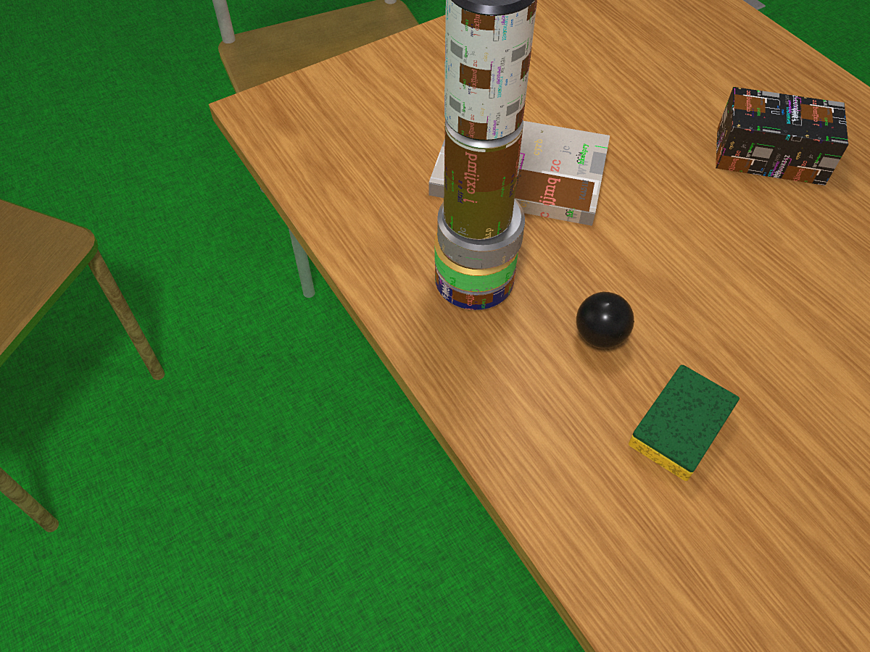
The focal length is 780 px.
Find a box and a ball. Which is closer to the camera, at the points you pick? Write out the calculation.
Box: pixel (781, 135), depth ≈ 88.6 cm
Ball: pixel (605, 319), depth ≈ 75.5 cm
Depths: 75.5 < 88.6
Closer: ball
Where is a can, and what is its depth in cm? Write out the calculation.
Location: (480, 183)
Opposite edges: (444, 178), (516, 179)
Size in the image = √((516 - 444)² + (179 - 178)²) = 72 px
Physical size ≈ 6.3 cm
Depth = focal length × physical size / size in the image = 780 × 6.3 / 72 = 68.2 cm
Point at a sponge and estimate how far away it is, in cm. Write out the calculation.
Location: (683, 421)
Opposite edges: (654, 402), (714, 440)
Size in the image = √((714 - 654)² + (440 - 402)²) = 71 px
Physical size ≈ 6.2 cm
Depth = focal length × physical size / size in the image = 780 × 6.2 / 71 = 68.1 cm
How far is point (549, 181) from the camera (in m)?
0.904
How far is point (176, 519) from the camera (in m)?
1.577
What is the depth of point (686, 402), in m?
0.732
